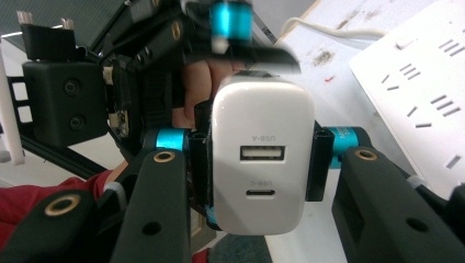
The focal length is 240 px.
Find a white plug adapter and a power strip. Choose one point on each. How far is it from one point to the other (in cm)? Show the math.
White plug adapter: at (263, 107), depth ≈ 7.7 cm
Power strip: at (409, 68), depth ≈ 16.9 cm
Difference across the image ≈ 12.3 cm
Depth difference = 16.9 − 7.7 = 9.2 cm
Straight-line distance = √(difference across the image² + depth difference²) = √(12.3² + 9.2²) = 15.4 cm
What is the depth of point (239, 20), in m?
0.09
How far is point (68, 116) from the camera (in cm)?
13.2
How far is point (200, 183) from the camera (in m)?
0.09
